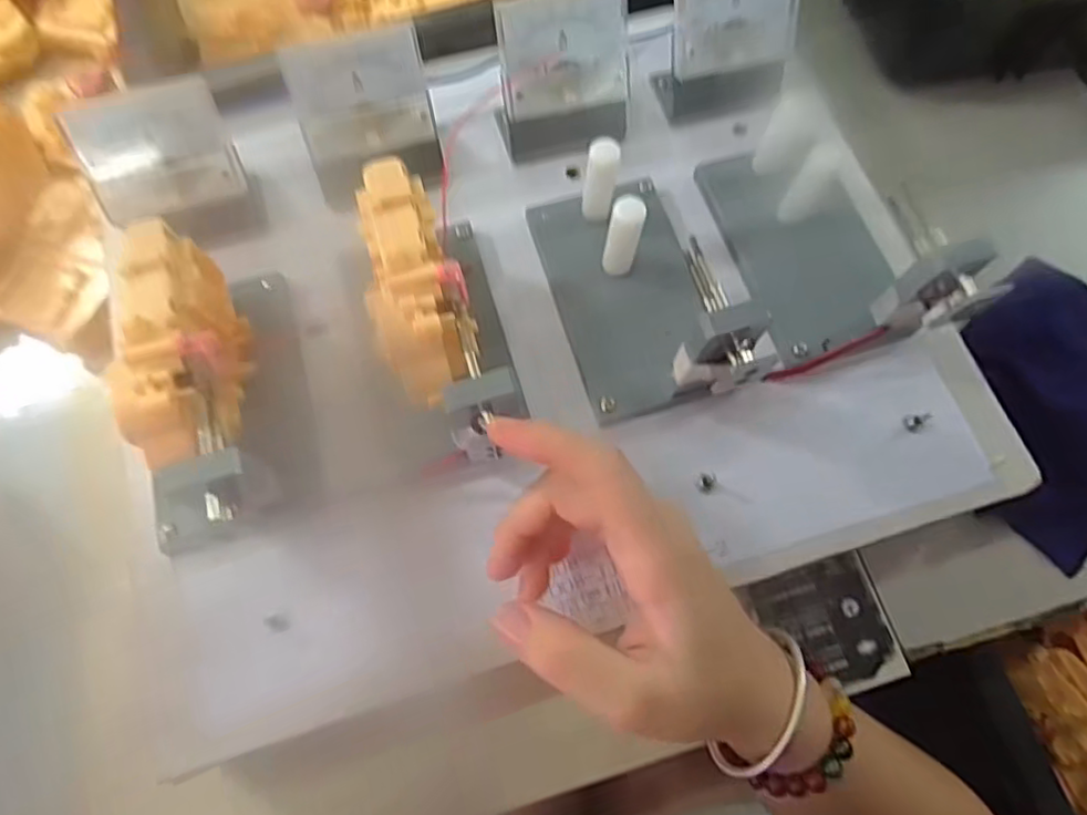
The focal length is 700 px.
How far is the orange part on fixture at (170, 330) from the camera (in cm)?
29.4
